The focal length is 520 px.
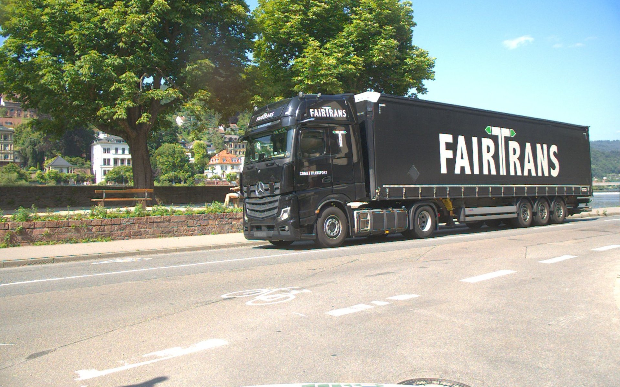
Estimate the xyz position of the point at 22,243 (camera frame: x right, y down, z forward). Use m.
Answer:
(-8.04, 1.40, 14.34)

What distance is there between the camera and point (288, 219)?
43.5 ft

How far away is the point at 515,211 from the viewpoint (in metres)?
19.5

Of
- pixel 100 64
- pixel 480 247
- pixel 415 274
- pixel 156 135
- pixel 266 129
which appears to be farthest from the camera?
pixel 156 135

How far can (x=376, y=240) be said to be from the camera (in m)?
15.3

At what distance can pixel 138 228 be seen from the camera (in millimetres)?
16328

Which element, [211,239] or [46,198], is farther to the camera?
[46,198]

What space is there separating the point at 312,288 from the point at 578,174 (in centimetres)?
1823

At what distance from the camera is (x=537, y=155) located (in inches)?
791

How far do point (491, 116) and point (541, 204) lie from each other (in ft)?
14.4

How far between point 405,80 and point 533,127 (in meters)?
9.84

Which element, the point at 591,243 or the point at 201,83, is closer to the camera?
the point at 591,243

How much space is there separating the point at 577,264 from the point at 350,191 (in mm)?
5814

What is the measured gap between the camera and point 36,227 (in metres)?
14.5

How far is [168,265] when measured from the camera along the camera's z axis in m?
10.5

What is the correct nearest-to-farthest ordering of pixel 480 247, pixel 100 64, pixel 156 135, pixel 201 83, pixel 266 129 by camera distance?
pixel 480 247
pixel 266 129
pixel 100 64
pixel 201 83
pixel 156 135

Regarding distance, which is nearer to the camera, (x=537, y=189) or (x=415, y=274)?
(x=415, y=274)

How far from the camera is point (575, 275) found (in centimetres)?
891

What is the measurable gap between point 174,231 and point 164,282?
8943mm

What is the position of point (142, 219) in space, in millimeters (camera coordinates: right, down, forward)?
(-5433, 877, 16377)

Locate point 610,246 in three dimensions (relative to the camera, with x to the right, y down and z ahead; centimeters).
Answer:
(723, 131, 1277)

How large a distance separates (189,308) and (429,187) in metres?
10.9

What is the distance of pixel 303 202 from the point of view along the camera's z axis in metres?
12.9
